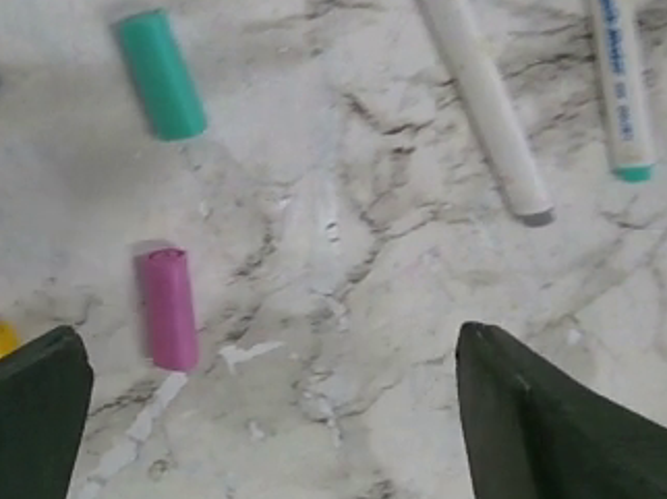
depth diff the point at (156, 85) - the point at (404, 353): -6.7 centimetres
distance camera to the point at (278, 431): 24.4 centimetres
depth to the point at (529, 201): 25.7 centimetres
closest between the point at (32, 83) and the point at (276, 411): the point at (32, 83)
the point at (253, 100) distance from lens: 21.4 centimetres
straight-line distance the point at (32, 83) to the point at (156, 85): 2.9 centimetres
